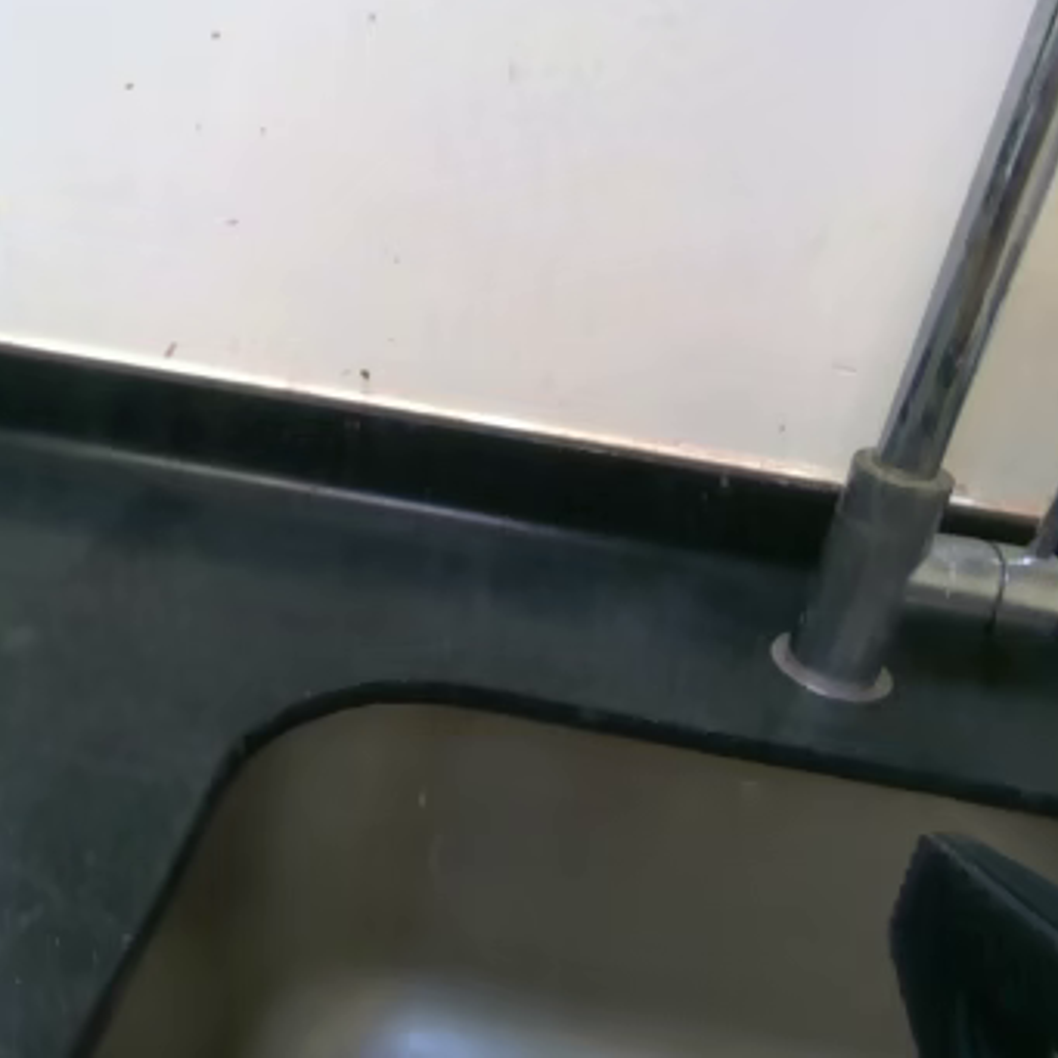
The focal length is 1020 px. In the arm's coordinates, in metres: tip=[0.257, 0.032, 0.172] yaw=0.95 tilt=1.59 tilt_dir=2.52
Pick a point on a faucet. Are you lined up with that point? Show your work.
Faucet: at (969, 311)
Going straight down, the gripper lands: below the picture
Error right in the picture ≈ 0.192 m
Error up in the picture ≈ 0.278 m
Picture right, in the arm's axes = (cos(yaw), sin(yaw)) = (cos(0.95), sin(0.95)) = (0.582, 0.813)
Picture up, in the arm's axes = (-sin(yaw), cos(yaw)) = (-0.813, 0.582)
Move = error right × picture right + error up × picture up = 0.192 × (0.582, 0.813) + 0.278 × (-0.813, 0.582) = (-0.114, 0.318) m
Target = tip + move = (0.257, 0.032) + (-0.114, 0.318) = (0.143, 0.350) m
Distance to move = √((-0.114)² + 0.318²) = 0.338 m
Lined up (within 0.02 m)? 0.338 ≥ 0.02, so no
